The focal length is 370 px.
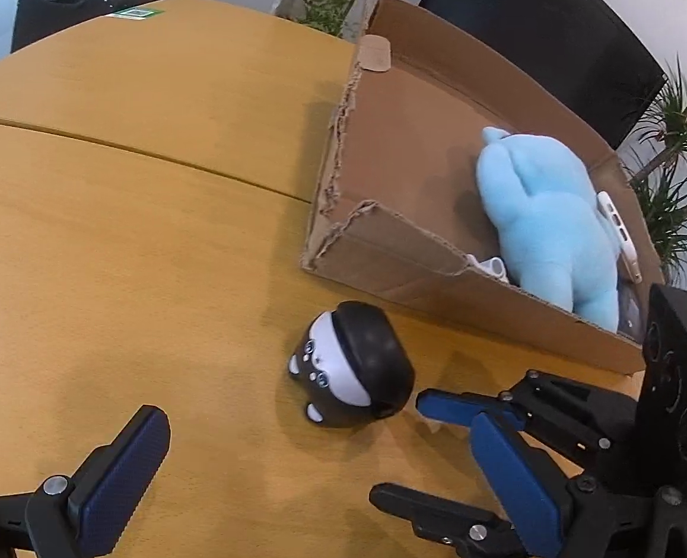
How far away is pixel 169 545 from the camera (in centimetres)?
9.9

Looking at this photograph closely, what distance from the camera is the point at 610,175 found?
44.9 cm

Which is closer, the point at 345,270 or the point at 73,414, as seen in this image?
the point at 73,414

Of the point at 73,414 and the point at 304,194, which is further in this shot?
the point at 304,194

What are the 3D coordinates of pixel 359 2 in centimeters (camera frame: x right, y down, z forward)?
(8.7, -109.1, 113.4)

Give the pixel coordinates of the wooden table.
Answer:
(115, 235)

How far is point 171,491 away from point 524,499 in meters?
0.124

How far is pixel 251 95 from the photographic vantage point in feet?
1.131

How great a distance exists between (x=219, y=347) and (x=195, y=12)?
0.715 metres

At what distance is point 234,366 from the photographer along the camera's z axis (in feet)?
0.528

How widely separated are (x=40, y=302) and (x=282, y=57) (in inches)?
19.47

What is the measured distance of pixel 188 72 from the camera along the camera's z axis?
333 millimetres

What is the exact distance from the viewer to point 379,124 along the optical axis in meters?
0.304

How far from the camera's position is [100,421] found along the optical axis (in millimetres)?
117

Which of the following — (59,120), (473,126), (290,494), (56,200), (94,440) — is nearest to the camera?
(94,440)

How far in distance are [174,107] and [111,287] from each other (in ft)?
0.670

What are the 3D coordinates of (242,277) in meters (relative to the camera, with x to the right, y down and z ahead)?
(-0.055, -0.001, 0.195)

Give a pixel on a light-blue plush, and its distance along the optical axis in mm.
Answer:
[549, 223], 244 mm

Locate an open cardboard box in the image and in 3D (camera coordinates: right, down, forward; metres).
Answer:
(382, 252), at (0.019, -0.012, 0.170)

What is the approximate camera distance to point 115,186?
195 mm
